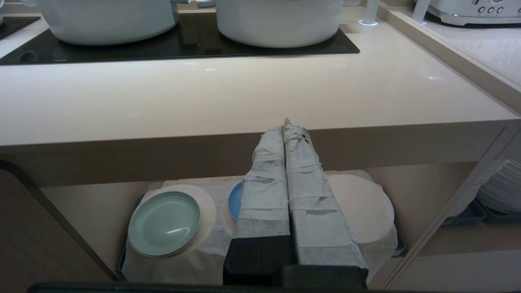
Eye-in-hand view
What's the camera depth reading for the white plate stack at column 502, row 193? 789 mm.
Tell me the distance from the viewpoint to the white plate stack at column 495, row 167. 647 mm.
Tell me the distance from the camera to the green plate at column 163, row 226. 716 mm.
